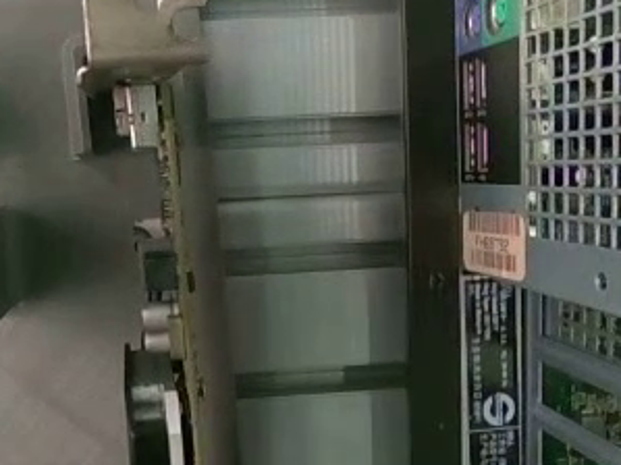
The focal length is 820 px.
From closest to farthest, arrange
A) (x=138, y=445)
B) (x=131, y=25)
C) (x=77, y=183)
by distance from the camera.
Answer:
(x=131, y=25) → (x=138, y=445) → (x=77, y=183)

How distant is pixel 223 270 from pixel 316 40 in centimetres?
7.7

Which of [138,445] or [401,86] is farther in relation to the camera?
[401,86]

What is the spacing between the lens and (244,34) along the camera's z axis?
10.00 inches

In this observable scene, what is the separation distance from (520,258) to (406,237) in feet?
0.146

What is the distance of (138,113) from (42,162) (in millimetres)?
86

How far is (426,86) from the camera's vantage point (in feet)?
0.821

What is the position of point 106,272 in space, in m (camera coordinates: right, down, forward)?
(-0.062, 0.012, 0.246)

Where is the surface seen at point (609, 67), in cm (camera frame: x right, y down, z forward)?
(6.0, -3.4, 17.9)

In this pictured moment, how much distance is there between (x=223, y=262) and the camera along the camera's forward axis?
25.5 cm

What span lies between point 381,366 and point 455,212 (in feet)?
0.182

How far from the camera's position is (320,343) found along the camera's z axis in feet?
0.874

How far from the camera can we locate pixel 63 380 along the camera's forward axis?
0.245 metres

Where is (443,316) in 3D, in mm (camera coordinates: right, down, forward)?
(40, 26, 257)

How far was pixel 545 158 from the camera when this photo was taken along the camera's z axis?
0.207 meters

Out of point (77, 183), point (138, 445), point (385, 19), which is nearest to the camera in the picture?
point (138, 445)

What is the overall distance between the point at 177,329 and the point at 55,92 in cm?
10.3

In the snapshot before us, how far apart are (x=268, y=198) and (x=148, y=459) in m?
0.106

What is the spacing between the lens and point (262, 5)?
0.254 metres

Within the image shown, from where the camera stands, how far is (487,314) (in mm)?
259

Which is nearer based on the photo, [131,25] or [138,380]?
[131,25]

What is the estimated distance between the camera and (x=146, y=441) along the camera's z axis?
0.577 ft

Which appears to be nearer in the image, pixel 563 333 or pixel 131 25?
pixel 131 25
